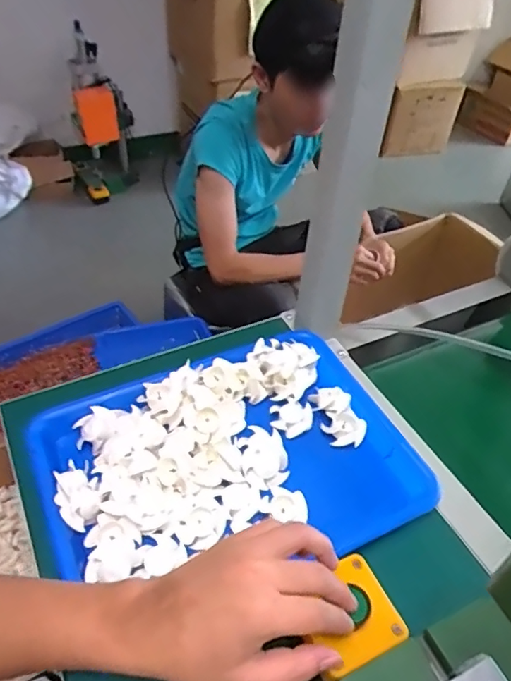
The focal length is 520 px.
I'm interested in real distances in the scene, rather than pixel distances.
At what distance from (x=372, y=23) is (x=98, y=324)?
1.288 metres

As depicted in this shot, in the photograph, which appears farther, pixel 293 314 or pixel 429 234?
pixel 429 234

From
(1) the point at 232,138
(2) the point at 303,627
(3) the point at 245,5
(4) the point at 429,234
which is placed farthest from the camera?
(3) the point at 245,5

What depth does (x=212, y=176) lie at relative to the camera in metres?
1.116

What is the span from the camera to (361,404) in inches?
22.00

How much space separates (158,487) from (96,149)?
189.4 cm

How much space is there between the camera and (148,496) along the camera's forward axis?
17.52 inches

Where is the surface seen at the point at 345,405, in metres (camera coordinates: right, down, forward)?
(0.096, 0.069, 0.554)

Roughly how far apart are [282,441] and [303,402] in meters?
0.055

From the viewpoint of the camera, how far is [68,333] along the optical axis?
5.057 feet

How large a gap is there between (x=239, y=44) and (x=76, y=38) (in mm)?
669

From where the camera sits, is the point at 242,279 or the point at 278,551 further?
the point at 242,279

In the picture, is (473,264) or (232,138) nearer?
(232,138)

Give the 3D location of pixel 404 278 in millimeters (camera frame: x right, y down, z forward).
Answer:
(435, -180, 1520)

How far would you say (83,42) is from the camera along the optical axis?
5.990ft

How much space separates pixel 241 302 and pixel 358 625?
972 millimetres

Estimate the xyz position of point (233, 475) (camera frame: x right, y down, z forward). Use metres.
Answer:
(-0.020, 0.126, 0.488)

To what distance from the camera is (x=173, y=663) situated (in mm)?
316

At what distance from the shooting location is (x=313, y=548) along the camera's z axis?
360mm

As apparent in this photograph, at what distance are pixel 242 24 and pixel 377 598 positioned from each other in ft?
7.425

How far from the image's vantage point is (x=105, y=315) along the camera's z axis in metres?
1.565

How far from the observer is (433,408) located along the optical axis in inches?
35.39

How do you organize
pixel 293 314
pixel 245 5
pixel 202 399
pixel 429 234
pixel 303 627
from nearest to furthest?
pixel 303 627 < pixel 202 399 < pixel 293 314 < pixel 429 234 < pixel 245 5
